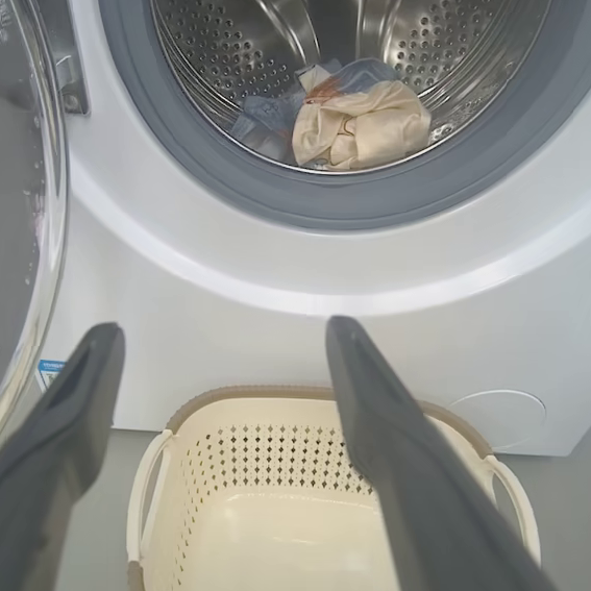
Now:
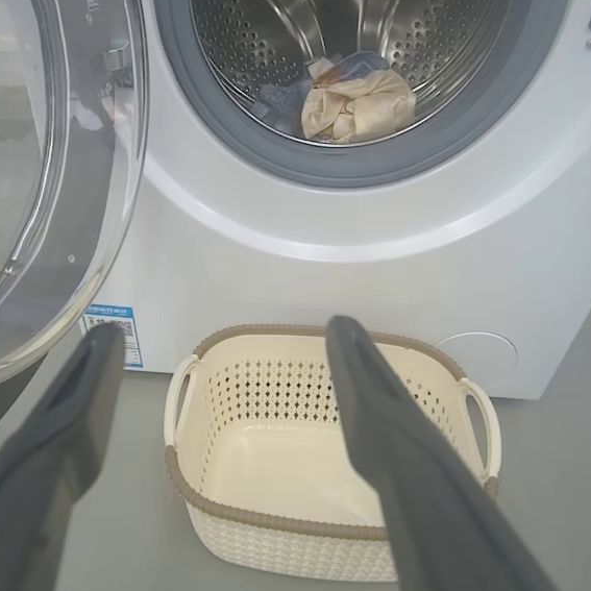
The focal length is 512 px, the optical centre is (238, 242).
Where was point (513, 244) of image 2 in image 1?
[549, 295]
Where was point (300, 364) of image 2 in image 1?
[295, 428]
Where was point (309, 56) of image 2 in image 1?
[301, 61]
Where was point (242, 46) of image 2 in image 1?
[224, 47]
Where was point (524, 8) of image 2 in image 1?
[577, 11]
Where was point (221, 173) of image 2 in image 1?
[194, 213]
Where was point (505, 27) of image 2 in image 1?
[548, 34]
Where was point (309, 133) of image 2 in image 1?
[301, 159]
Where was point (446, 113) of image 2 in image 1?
[470, 138]
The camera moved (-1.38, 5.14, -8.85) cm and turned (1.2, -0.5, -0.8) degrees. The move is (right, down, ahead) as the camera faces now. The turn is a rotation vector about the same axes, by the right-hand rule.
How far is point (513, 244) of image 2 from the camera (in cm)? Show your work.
Match in image 1: (549, 295)
Lens distortion: small
Corrected for the turn = (549, 295) rotated by (-1.2, 0.5, 0.8) degrees = (555, 311)
Disparity in y = 311 - 244 = 67 px
Pixels from centre = 311 - 242 = 69 px
Depth = (focal length * move down - pixels from centre * move ahead) / disparity = (512 * 5.14 - 69 * (-8.85)) / 67 = (2631.68 - (-610.65)) / 67 = 3242.33 / 67 = 48.4 cm
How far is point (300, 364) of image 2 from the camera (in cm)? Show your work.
Match in image 1: (295, 428)
Lens distortion: small
Corrected for the turn = (295, 428) rotated by (-1.2, 0.5, 0.8) degrees = (297, 441)
Disparity in y = 441 - 364 = 77 px
Pixels from centre = 441 - 242 = 199 px
Depth = (focal length * move down - pixels from centre * move ahead) / disparity = (512 * 5.14 - 199 * (-8.85)) / 77 = (2631.68 - (-1761.15)) / 77 = 4392.83 / 77 = 57.0 cm
